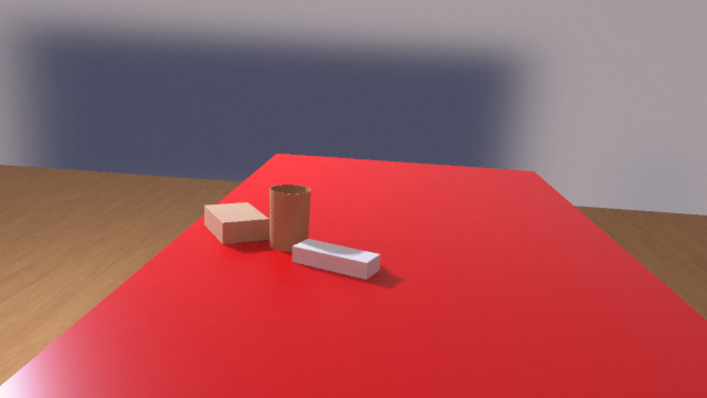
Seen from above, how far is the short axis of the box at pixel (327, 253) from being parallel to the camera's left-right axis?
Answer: 64°.
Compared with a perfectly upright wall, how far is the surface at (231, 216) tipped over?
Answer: 89°.
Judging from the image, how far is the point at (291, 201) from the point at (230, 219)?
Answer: 11 cm.
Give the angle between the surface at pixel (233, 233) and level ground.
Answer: 90°.
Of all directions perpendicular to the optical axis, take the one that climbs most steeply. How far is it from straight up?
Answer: 14°.
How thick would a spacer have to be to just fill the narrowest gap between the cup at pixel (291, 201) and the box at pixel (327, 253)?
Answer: 2 cm.
